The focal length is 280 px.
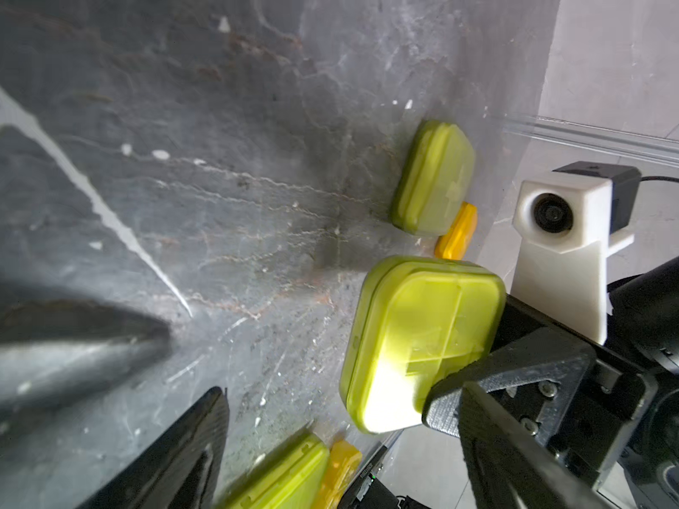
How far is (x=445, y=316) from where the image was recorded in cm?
11.9

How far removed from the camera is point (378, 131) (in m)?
0.14

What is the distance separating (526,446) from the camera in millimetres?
67

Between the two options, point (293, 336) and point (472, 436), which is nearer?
point (472, 436)

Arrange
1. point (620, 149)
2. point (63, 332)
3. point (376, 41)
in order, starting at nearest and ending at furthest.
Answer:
1. point (63, 332)
2. point (376, 41)
3. point (620, 149)

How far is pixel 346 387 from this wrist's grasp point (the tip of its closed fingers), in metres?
0.02

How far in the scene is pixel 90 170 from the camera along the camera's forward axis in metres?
0.06

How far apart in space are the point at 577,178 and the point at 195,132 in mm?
155

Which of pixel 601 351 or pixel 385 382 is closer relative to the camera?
pixel 385 382

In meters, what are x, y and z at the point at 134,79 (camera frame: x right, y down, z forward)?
(-0.044, -0.035, 0.060)

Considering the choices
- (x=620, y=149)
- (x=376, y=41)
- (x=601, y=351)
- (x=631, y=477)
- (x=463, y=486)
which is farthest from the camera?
(x=463, y=486)

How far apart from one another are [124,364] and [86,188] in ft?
0.16

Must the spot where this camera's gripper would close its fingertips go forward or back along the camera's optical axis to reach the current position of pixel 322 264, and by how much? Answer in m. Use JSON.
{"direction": "forward", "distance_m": 0.051}

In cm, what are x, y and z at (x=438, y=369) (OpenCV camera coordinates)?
(4.4, 4.7, 12.7)

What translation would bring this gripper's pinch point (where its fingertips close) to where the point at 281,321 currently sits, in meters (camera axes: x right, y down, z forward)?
(-0.029, -0.017, 0.040)

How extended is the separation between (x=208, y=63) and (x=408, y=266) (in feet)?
0.28

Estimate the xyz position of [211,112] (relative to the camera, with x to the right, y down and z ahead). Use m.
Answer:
(-0.034, -0.036, 0.075)

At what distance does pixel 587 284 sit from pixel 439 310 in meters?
0.08

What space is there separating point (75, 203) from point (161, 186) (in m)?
0.02

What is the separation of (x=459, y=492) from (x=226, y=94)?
0.93 metres

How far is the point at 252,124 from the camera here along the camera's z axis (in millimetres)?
86

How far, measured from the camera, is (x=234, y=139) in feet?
0.27

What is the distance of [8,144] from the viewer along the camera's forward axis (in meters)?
0.05

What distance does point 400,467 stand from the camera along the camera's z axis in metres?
0.79

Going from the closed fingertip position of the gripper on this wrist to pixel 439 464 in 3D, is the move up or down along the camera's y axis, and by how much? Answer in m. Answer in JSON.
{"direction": "down", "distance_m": 0.455}

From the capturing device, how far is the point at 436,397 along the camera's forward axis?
0.383 feet

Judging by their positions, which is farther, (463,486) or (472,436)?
(463,486)
